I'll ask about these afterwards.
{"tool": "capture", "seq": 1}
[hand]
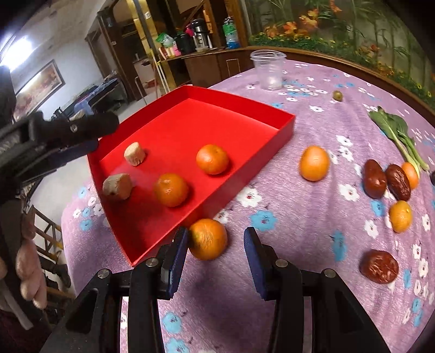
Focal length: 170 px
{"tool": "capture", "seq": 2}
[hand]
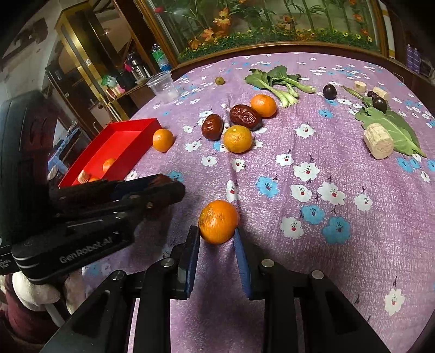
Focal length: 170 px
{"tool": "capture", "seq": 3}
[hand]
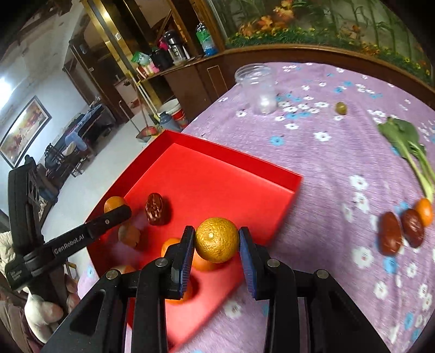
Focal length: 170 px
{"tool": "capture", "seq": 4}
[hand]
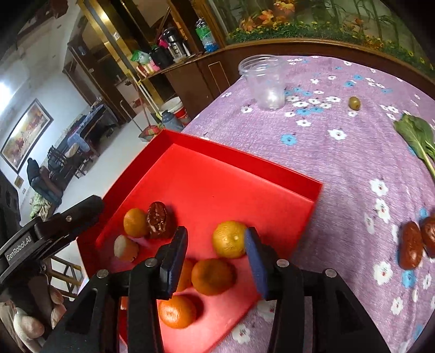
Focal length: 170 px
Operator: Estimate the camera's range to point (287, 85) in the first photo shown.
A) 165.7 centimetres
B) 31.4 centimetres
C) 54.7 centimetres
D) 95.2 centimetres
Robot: B) 31.4 centimetres
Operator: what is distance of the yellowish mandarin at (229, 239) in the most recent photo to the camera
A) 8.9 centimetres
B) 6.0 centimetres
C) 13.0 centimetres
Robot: C) 13.0 centimetres
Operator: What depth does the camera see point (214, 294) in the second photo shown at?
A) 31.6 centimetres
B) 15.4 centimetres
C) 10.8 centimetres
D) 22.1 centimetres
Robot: C) 10.8 centimetres
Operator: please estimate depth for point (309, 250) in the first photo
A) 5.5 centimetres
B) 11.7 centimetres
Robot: B) 11.7 centimetres
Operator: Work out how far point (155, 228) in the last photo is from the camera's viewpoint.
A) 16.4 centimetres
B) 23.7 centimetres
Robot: A) 16.4 centimetres
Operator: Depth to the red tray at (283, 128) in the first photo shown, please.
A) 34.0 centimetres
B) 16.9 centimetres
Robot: B) 16.9 centimetres
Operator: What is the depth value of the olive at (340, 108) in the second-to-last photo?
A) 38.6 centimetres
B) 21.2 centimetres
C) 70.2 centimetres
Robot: B) 21.2 centimetres
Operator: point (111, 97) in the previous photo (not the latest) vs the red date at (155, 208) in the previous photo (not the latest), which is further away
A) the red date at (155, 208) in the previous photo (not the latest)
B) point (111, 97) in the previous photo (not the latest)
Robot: B) point (111, 97) in the previous photo (not the latest)
